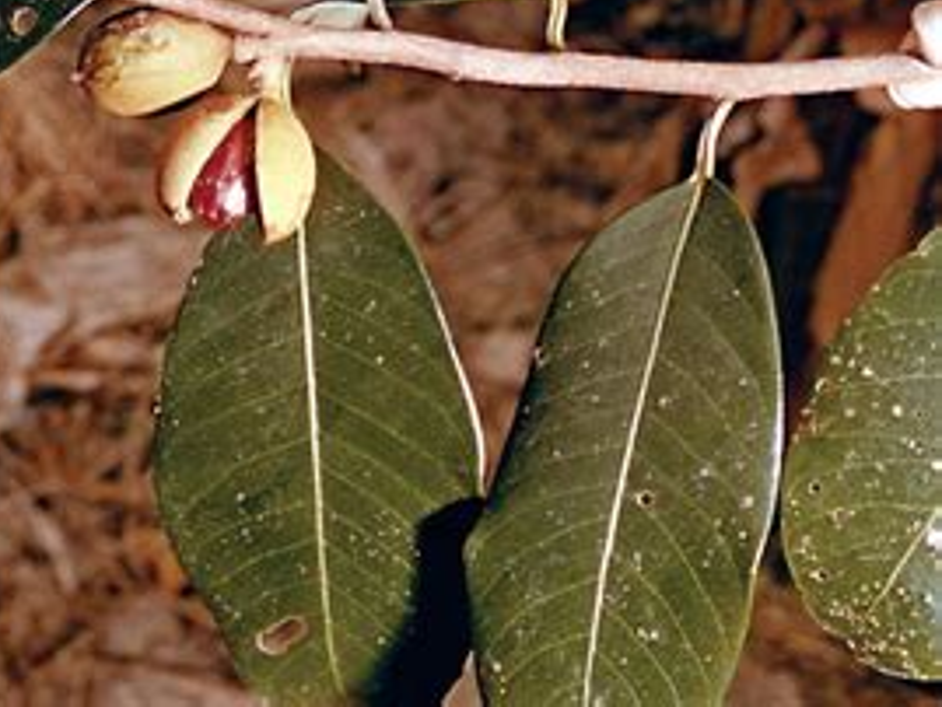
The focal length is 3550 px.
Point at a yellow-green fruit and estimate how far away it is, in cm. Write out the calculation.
Pixel: (152, 61)
Opposite edges: (78, 71), (232, 47)
Span in pixels = sqrt((232 - 78)^2 + (71 - 47)^2) = 156 px
Real span: about 2.8 cm
Depth = focal length * real span / span in pixels = 3550 * 2.8 / 156 = 63.7 cm
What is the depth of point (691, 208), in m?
0.673
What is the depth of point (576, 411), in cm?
65.1
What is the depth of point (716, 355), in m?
0.652
